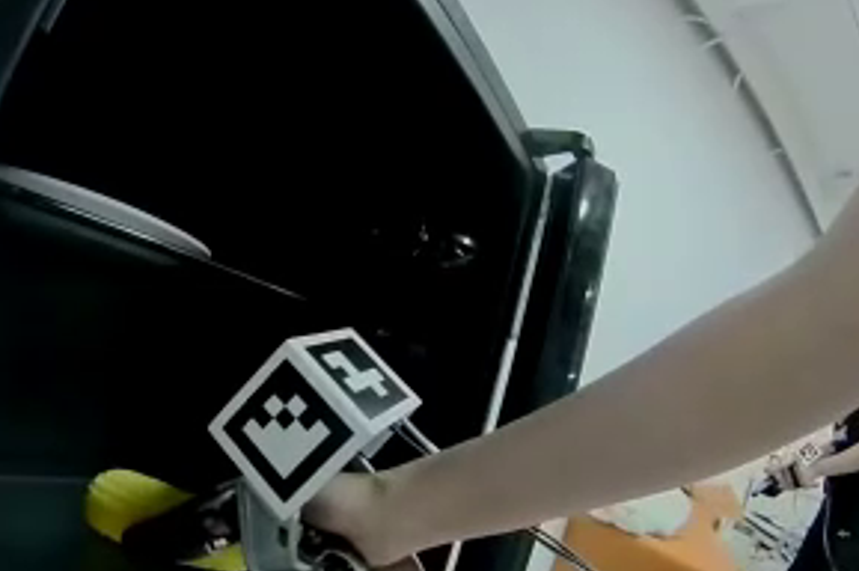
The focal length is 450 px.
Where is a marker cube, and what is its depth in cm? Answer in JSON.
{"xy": [316, 420], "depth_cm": 20.9}
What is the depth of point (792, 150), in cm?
213.3
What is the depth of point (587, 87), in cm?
125.7
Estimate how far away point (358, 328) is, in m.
0.39
